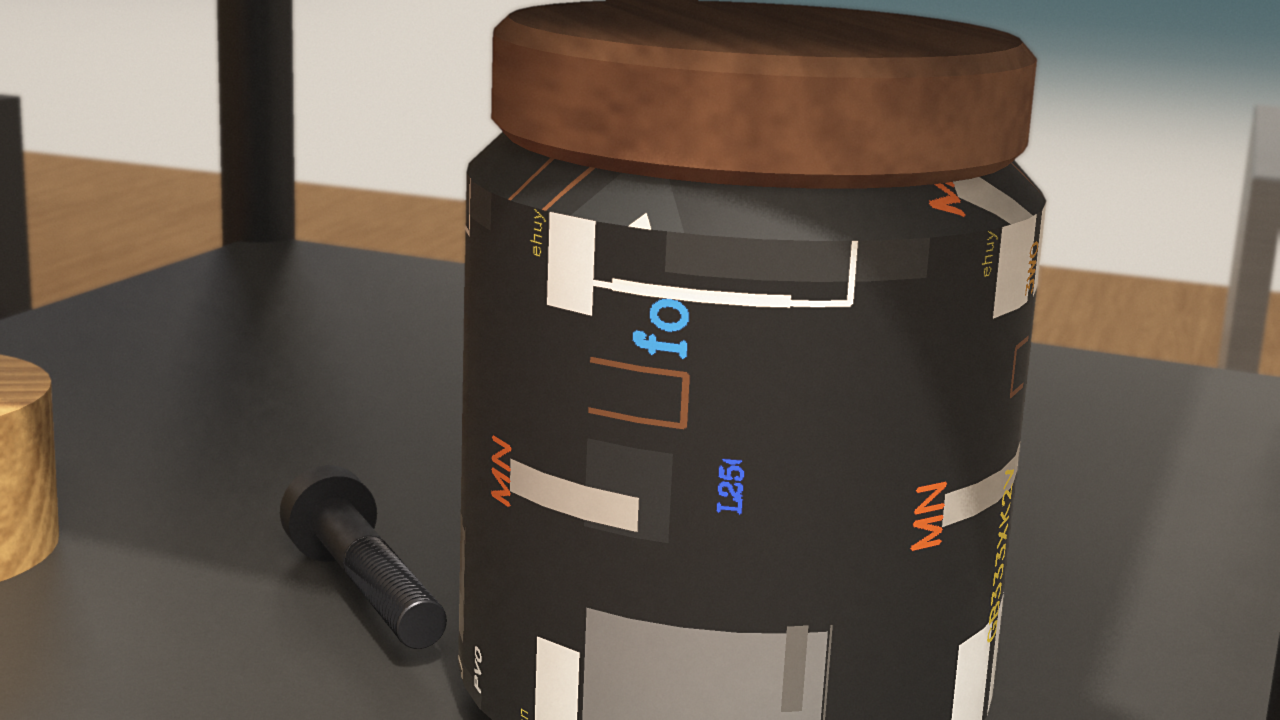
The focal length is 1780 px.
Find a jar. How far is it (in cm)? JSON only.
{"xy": [744, 362], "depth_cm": 20.5}
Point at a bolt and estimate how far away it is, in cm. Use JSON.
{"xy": [344, 532], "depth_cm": 28.4}
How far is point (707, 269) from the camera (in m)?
0.202
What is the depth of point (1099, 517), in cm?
33.5
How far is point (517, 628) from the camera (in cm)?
22.8
